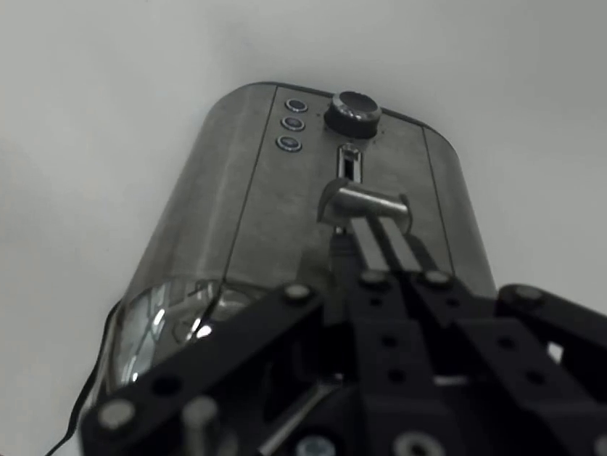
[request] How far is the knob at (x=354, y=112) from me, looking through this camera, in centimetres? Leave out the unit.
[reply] 26.8
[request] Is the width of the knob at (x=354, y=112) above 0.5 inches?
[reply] yes
